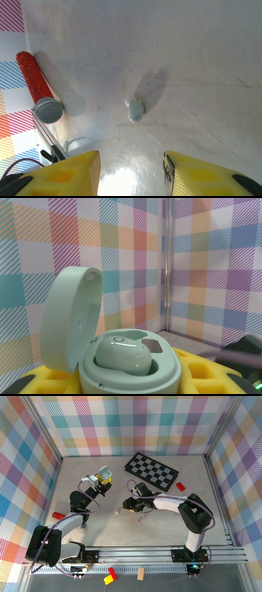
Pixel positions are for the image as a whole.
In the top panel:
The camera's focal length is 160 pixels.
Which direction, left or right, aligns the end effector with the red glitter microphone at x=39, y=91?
Left.
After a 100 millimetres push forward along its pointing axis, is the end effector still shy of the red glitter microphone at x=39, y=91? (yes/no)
Yes.
